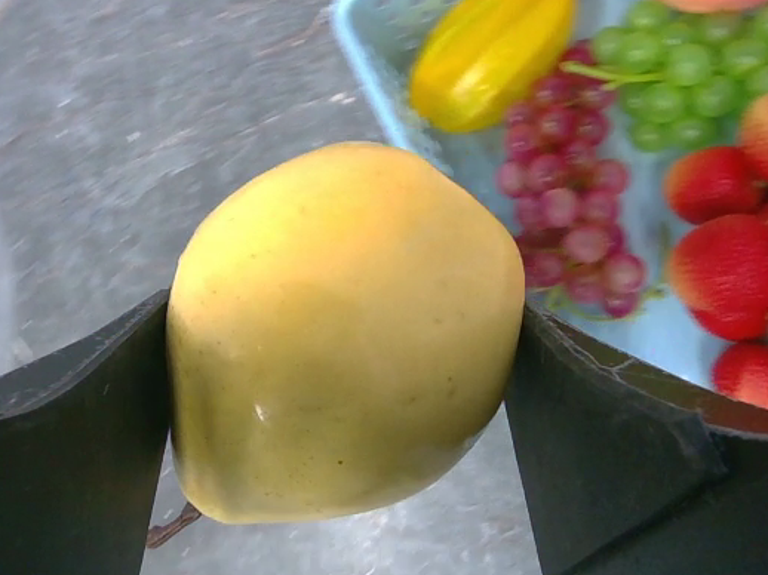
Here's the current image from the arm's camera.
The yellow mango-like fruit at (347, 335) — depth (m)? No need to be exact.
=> 0.10 m.
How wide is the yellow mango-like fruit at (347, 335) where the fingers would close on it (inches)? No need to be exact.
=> 3 in.
